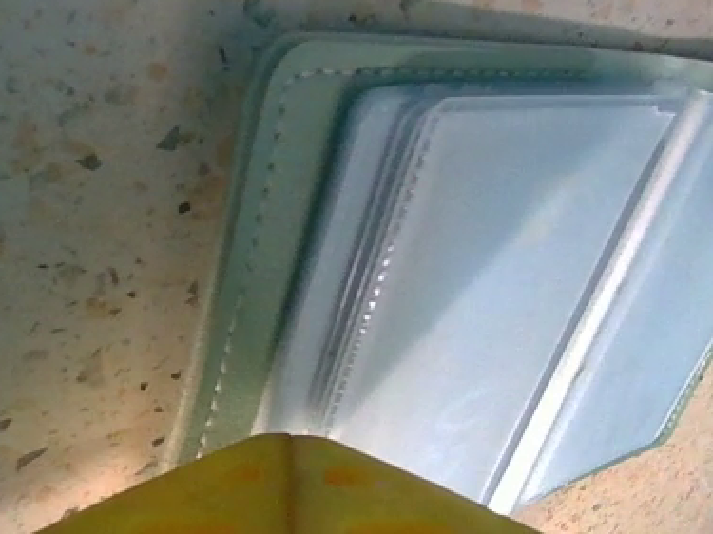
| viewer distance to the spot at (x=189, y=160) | 8 cm. |
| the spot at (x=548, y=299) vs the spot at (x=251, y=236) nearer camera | The spot at (x=251, y=236). |
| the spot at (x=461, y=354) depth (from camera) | 11 cm. |
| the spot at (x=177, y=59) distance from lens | 7 cm. |
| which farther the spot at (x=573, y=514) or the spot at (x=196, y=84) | The spot at (x=573, y=514). |
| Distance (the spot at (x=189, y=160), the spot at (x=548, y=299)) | 7 cm. |
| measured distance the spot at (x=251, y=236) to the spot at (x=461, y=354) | 5 cm. |
